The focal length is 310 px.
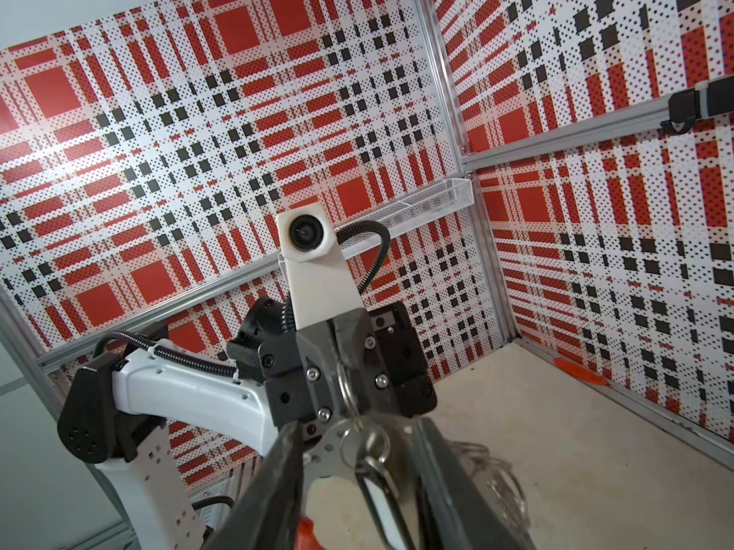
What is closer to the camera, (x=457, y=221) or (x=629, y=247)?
(x=629, y=247)

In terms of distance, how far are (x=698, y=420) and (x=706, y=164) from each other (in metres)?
0.398

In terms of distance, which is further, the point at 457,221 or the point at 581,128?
the point at 457,221

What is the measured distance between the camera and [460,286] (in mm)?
847

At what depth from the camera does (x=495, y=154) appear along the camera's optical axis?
64.6 cm

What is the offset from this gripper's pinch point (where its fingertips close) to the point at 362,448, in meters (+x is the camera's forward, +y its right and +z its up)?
(0.019, 0.003, -0.010)

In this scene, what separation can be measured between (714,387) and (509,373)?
12.50 inches

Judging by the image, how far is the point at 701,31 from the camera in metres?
0.330

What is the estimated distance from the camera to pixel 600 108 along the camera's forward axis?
450mm

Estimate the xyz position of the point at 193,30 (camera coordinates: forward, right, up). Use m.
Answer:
(0.599, -0.349, 0.460)

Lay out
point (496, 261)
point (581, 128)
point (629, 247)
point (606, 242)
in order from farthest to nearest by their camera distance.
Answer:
point (496, 261)
point (606, 242)
point (629, 247)
point (581, 128)

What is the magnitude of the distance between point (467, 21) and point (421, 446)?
752 mm

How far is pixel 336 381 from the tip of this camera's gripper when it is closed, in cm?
3.3

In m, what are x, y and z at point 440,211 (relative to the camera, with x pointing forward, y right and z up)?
(0.706, 0.166, 0.135)

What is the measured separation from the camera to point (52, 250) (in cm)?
60.6

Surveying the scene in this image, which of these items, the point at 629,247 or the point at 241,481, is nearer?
the point at 629,247

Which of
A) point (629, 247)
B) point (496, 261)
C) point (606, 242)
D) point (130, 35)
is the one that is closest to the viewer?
point (629, 247)

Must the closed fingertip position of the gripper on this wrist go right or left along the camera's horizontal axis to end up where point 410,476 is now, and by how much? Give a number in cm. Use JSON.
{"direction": "right", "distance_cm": 1.9}

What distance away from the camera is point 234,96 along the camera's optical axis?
0.638 meters

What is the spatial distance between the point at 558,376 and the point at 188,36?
100.6 centimetres

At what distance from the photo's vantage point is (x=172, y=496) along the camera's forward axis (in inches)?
14.76

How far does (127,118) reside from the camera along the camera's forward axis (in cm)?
59.7

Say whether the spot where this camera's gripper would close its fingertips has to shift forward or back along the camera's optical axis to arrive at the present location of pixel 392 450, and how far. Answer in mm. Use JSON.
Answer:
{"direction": "forward", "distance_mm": 17}

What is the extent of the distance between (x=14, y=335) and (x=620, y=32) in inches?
43.94

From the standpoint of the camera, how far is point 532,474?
20.28 inches

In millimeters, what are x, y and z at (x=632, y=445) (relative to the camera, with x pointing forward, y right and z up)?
(503, 415, -249)

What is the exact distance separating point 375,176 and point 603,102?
1.418 ft
